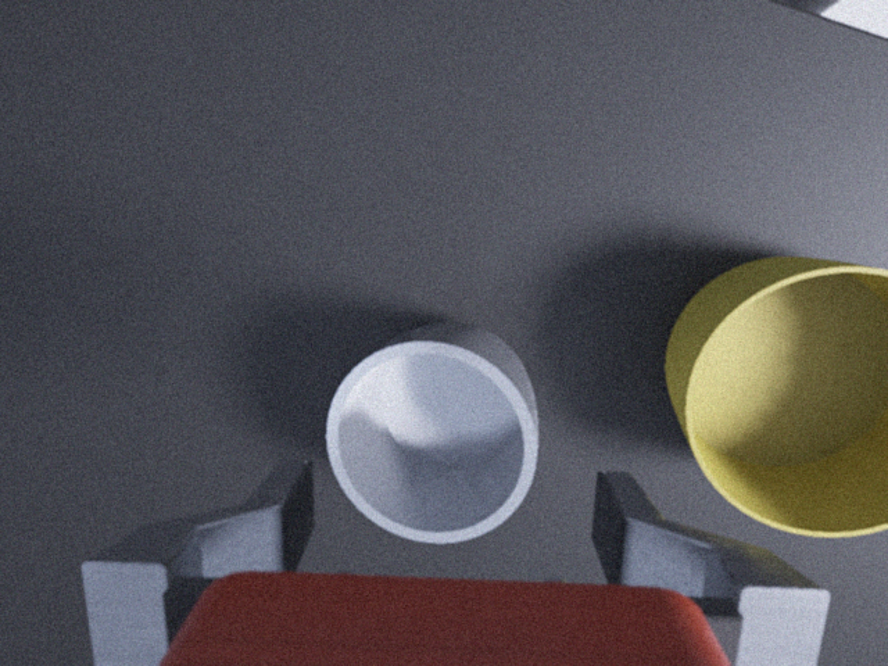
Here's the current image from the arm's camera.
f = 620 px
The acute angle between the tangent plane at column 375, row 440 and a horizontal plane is 85°.
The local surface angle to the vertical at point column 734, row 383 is 90°.
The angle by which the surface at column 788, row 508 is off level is 89°.
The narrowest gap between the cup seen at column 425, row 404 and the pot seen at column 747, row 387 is 5.6 cm.
